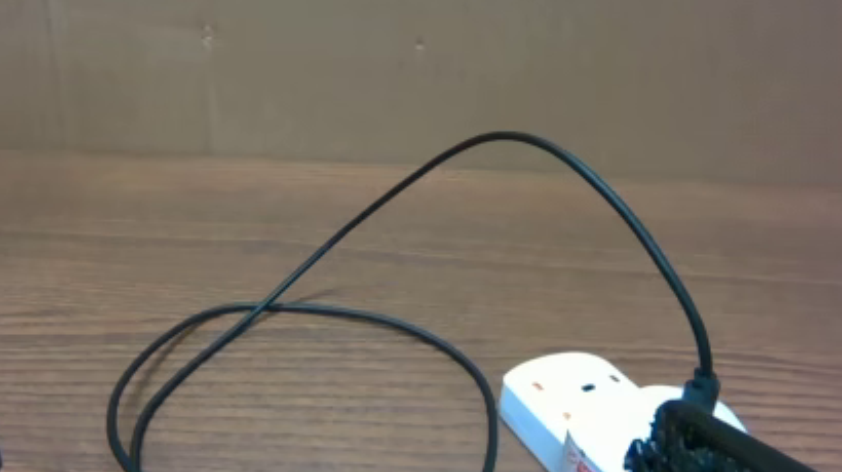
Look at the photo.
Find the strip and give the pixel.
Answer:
(602,436)
